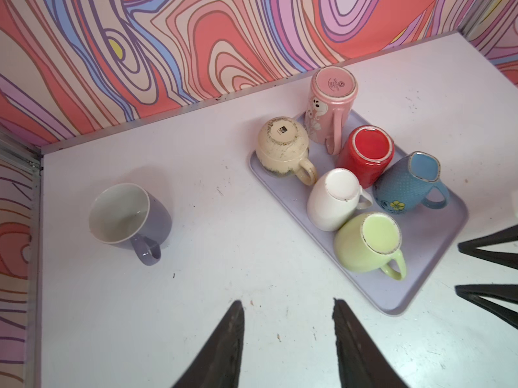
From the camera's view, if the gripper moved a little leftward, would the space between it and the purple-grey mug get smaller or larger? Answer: smaller
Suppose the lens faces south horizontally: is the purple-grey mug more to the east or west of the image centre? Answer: east
